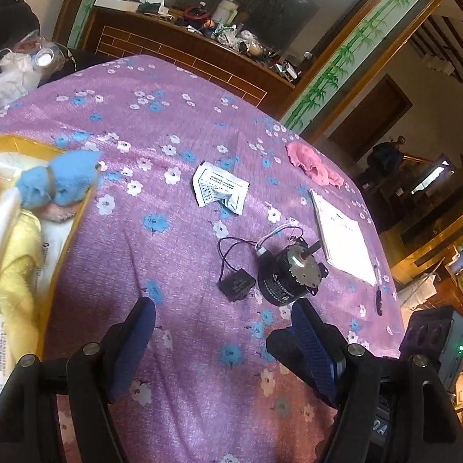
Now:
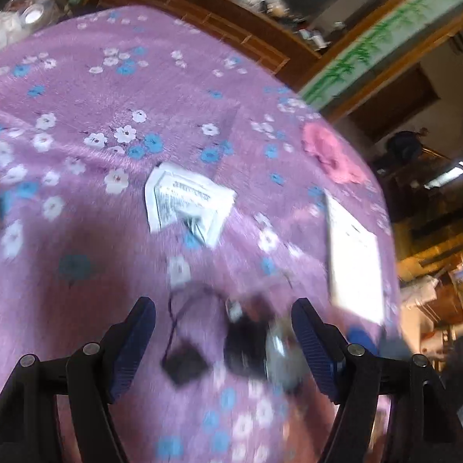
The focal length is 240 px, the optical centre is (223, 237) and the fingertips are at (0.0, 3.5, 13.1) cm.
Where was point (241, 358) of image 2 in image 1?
[271, 283]
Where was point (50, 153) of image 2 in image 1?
[129, 154]
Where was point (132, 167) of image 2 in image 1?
[183, 166]
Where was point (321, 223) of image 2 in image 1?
[310, 211]
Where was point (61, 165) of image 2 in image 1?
[135, 163]
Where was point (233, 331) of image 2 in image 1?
[262, 267]
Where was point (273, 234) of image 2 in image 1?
[278, 212]
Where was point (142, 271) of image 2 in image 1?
[198, 228]
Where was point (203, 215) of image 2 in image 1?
[232, 195]
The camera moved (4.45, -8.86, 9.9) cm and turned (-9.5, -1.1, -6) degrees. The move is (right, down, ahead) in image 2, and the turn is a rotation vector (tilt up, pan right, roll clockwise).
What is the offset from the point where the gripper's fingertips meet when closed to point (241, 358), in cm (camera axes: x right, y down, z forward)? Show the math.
Match in image 1: (271, 283)
Lens distortion: too large to triangulate
Depth by eye: about 18.9 cm
Right of the camera: about 1.6 cm
Down from the camera: about 10.5 cm
Offset = (right, down, depth) - fingertips = (1.6, 10.5, 18.9) - (0.0, 3.5, 13.1) = (1.6, 7.0, 5.8) cm
Between the fingers? no
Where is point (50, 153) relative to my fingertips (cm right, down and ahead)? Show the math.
Match in image 1: (129, 154)
Lens distortion: too large to triangulate
Depth by eye: about 15.2 cm
Right of the camera: about -14.3 cm
Down from the camera: about -6.9 cm
Offset = (right, down, depth) - fingertips = (-14.3, -6.9, 15.2) - (0.0, 3.5, 13.1) = (-14.3, -10.4, 2.1) cm
Between the fingers? no
